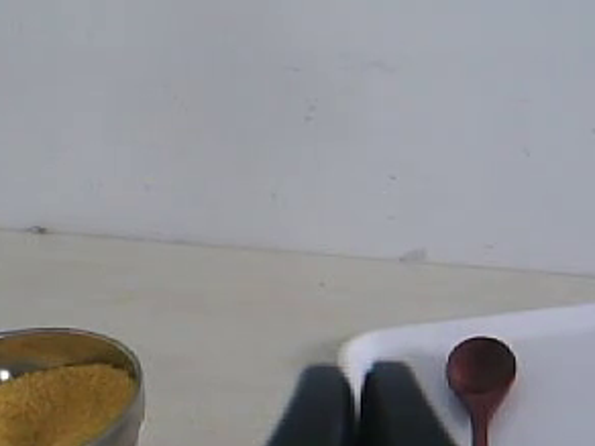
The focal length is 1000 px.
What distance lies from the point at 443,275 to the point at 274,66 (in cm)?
19.5

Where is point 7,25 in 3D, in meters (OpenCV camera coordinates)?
(-0.225, -0.155, 0.795)

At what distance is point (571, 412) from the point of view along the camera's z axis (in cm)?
55.1

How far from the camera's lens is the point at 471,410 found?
1.795ft

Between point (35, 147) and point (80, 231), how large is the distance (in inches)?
3.09

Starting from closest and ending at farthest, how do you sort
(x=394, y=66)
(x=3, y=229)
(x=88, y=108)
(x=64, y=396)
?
(x=64, y=396), (x=394, y=66), (x=88, y=108), (x=3, y=229)

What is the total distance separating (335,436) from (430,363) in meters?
0.52

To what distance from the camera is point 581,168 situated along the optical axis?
0.67 meters

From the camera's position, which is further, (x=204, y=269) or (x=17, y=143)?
(x=17, y=143)

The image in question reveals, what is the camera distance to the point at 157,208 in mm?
818

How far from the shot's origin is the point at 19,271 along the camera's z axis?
798mm

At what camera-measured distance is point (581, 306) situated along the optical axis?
0.64 meters

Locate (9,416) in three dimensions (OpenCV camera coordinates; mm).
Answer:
(-145, 97, 527)

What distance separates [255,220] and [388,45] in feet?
0.61

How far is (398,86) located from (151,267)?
241 mm

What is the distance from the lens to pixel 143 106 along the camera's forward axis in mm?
780

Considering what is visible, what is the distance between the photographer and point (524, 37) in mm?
645

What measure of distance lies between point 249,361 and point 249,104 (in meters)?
0.21

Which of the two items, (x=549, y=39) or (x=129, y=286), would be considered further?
(x=129, y=286)

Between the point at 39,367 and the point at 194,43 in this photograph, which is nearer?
the point at 39,367

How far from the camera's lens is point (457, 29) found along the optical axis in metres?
0.66

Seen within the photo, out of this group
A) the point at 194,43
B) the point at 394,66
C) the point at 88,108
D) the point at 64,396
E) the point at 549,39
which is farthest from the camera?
the point at 88,108

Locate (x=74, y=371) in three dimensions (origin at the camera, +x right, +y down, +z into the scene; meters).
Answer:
(-0.116, 0.077, 0.539)
